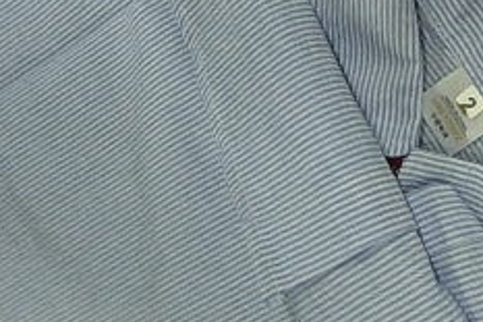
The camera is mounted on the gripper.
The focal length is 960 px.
Input: Give your best guess for how wide the label is. Use a full sentence.
Output: Edge to edge, the label spans 2 centimetres.
